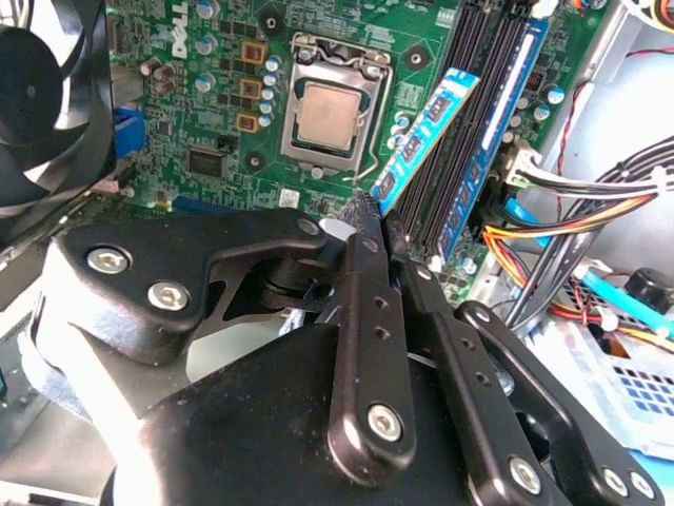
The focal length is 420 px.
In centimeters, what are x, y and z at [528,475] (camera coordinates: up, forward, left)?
(-3.7, 6.7, -3.1)

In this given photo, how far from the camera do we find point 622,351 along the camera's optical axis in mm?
212

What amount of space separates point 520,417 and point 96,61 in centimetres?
20.1

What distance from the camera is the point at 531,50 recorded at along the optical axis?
0.181 metres

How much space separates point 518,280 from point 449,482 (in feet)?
0.586

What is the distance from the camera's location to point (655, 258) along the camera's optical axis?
0.899 ft

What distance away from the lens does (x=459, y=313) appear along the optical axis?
4.72 inches

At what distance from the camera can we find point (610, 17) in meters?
0.197

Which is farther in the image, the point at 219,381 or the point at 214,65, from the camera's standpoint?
the point at 214,65

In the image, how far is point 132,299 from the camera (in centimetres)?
7.0

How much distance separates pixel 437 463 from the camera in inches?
2.77

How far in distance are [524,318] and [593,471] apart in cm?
13.8

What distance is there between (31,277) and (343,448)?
0.680 ft

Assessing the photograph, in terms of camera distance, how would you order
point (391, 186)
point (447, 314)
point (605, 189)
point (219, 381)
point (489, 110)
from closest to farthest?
point (219, 381)
point (447, 314)
point (391, 186)
point (605, 189)
point (489, 110)

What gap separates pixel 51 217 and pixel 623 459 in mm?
205

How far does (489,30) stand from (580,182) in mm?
85

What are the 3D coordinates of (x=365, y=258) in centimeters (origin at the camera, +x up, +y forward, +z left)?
(-0.3, 11.7, -0.8)

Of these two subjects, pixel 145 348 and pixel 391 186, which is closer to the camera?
pixel 145 348

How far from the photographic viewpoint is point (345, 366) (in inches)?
2.94

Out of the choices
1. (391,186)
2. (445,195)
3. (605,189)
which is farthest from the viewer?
(445,195)

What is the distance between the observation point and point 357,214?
14.6 cm

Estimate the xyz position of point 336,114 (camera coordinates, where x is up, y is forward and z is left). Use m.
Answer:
(0.072, 0.222, 0.000)

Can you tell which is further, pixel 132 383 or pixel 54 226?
pixel 54 226
